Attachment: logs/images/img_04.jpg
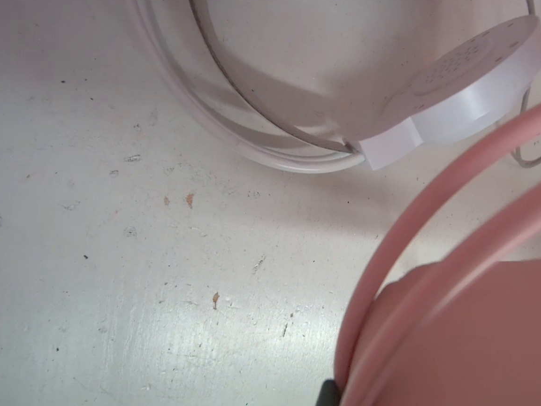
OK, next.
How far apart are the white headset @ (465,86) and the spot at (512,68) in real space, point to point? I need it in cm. About 2.3 cm.
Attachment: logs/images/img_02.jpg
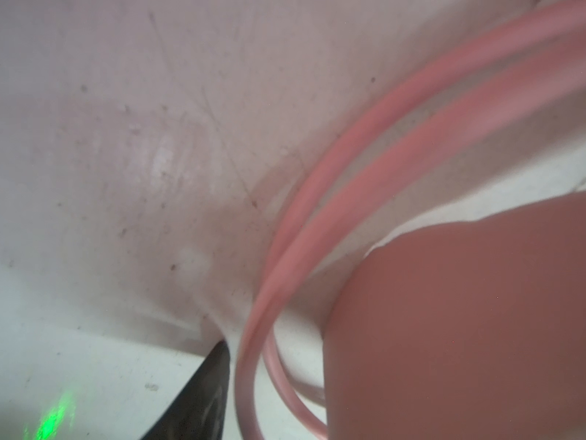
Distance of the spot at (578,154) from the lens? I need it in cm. About 7.2 cm.
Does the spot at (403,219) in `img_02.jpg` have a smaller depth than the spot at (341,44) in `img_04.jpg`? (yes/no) Yes.
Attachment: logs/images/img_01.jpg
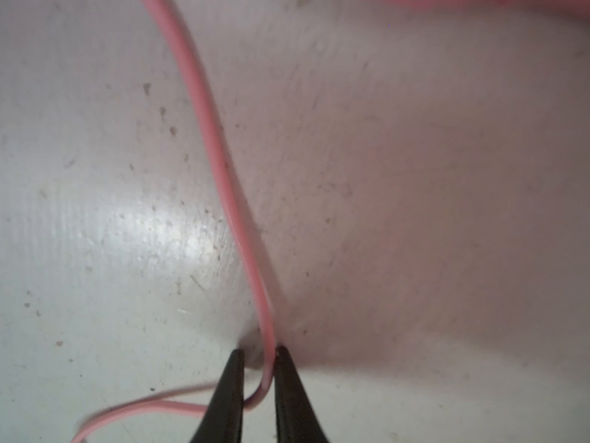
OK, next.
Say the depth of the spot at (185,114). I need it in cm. About 6.3 cm.
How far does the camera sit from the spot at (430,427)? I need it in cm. About 10.9 cm.
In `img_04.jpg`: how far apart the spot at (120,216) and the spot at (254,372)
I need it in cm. About 13.5 cm.
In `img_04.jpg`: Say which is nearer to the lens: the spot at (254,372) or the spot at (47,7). The spot at (47,7).
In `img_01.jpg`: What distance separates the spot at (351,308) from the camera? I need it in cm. About 8.7 cm.
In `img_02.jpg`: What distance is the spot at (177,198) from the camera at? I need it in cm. About 6.6 cm.
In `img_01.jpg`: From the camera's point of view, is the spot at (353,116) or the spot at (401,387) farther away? The spot at (401,387).
